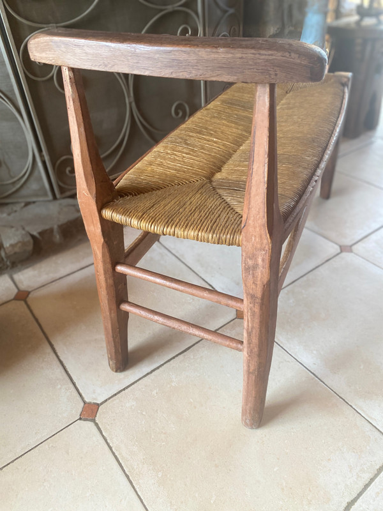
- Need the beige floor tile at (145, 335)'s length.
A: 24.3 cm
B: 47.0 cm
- B: 47.0 cm
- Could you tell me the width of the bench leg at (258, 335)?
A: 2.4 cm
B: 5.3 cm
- B: 5.3 cm
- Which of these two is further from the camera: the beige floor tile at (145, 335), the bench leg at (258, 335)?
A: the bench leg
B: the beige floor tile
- B: the beige floor tile
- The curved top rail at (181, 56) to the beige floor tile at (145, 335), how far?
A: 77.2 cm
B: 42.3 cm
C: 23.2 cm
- A: 77.2 cm
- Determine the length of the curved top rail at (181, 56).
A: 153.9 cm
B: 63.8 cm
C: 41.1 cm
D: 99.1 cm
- C: 41.1 cm
